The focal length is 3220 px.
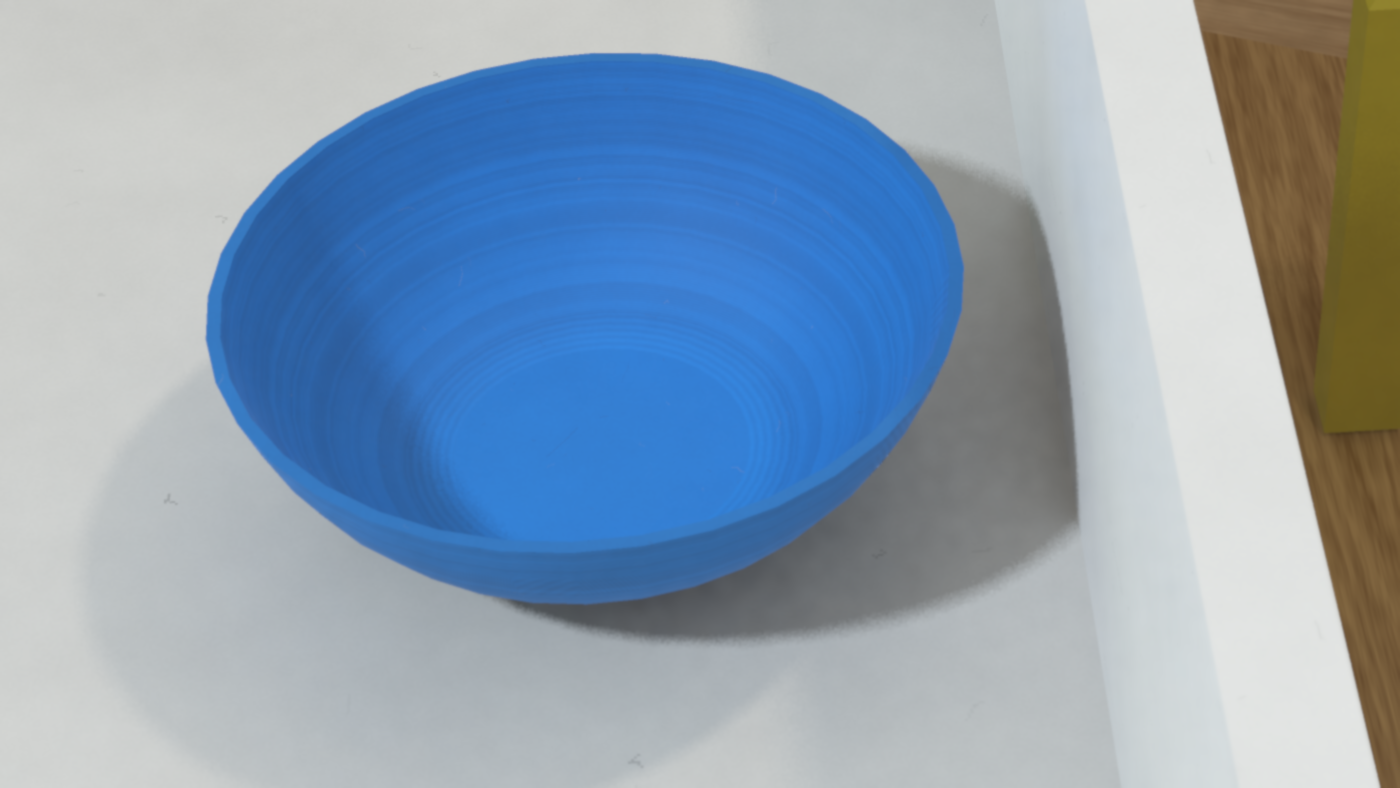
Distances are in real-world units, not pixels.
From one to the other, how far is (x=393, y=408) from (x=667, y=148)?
8.6 centimetres

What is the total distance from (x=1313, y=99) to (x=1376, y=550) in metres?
0.44

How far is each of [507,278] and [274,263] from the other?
0.06 metres

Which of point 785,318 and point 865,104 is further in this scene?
point 865,104

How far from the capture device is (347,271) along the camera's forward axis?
70.8 centimetres

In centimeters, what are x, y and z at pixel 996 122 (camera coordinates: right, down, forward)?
(7.2, -6.6, 78.0)

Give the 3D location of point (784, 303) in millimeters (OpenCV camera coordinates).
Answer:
(19, -20, 714)

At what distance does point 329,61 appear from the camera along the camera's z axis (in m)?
0.81

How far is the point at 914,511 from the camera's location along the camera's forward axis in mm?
684

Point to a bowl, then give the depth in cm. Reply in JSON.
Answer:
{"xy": [586, 321], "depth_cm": 72.7}

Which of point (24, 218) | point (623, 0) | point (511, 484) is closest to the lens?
point (511, 484)

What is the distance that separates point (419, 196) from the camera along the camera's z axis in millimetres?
720

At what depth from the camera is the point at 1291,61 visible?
7.479 feet

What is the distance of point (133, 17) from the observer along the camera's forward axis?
2.728 ft

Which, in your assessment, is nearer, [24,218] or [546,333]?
[546,333]

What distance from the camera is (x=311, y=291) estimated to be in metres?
0.70

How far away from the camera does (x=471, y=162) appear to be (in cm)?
72.4

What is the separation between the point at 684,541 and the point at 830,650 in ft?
0.19
